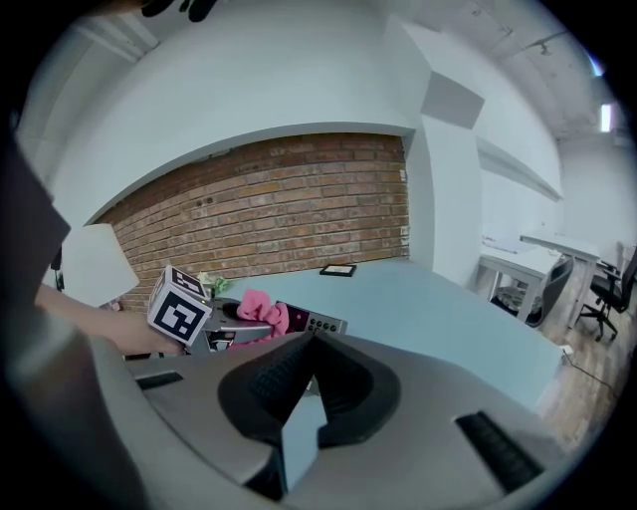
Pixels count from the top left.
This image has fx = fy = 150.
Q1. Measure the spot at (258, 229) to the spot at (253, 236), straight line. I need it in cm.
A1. Roughly 4 cm

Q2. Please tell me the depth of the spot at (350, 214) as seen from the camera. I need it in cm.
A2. Roughly 71 cm

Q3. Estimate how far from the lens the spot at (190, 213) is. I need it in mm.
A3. Roughly 644 mm

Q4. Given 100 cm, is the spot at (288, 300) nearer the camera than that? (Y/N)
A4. Y

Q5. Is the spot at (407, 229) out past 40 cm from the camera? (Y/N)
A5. Y

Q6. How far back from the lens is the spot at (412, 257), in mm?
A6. Roughly 743 mm

